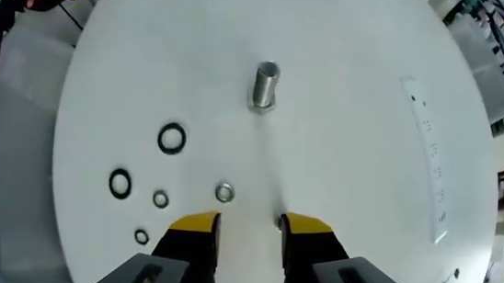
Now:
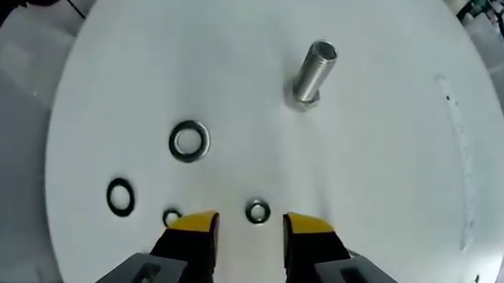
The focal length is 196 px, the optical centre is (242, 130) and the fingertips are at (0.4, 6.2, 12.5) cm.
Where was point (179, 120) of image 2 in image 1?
[165, 123]
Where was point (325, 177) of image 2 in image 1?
[280, 169]
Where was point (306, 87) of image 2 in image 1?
[261, 96]
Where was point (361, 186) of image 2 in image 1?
[316, 177]
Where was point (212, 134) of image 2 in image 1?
[189, 133]
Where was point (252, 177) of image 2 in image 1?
[221, 167]
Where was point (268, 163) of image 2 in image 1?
[232, 156]
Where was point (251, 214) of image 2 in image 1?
[219, 195]
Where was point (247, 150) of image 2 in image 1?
[216, 145]
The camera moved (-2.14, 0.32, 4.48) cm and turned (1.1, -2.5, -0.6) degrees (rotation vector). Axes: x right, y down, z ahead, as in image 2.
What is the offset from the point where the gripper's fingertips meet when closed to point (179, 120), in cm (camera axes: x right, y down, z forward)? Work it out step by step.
Match in image 1: (165, 123)
Lens distortion: small
With the camera's turn undone = (165, 123) rotated by (-1.1, 2.5, 0.6) degrees = (175, 126)
Disparity in y = 126 - 120 = 6 px, too small to triangulate
Estimated depth: about 16.1 cm
Right of the camera = (x - centre x) * depth / focal length = (179 - 242) * 16.1 / 196 = -5.2 cm
Down from the camera = (y - centre y) * depth / focal length = (120 - 130) * 16.1 / 196 = -0.8 cm
From the fingertips = (right, down, depth) - fingertips = (-5.2, -0.8, 16.1) - (0.4, 6.2, 12.5) = (-5.6, -7.0, 3.6) cm
Between the fingers? no
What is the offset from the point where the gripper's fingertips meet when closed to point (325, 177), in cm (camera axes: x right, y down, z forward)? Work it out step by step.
Match in image 1: (280, 169)
Lens distortion: too large to triangulate
Estimated depth: about 14.5 cm
Right of the camera: about 6.7 cm
Down from the camera: about 3.9 cm
From the fingertips = (right, down, depth) - fingertips = (6.7, 3.9, 14.5) - (0.4, 6.2, 12.5) = (6.3, -2.3, 2.0) cm
Between the fingers? no
